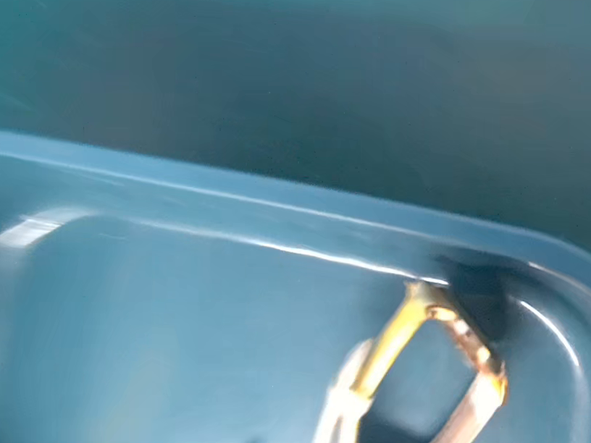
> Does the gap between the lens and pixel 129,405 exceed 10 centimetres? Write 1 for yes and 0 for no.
1
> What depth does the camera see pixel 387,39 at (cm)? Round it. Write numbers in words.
seventeen centimetres
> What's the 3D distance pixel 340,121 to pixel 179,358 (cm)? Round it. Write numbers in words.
nine centimetres
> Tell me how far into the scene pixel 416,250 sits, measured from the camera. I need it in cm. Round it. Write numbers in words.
thirteen centimetres
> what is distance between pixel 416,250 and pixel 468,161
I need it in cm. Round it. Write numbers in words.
four centimetres
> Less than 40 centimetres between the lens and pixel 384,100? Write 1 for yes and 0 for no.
1
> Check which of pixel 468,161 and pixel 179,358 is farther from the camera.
pixel 179,358
